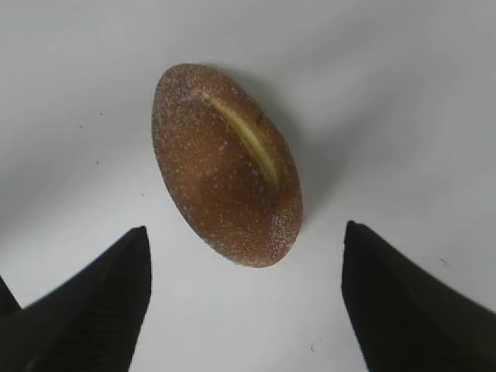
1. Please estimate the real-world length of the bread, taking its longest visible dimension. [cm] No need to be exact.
about 11 cm
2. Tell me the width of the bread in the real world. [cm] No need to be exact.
about 6 cm
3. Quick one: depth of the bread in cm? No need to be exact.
about 17 cm
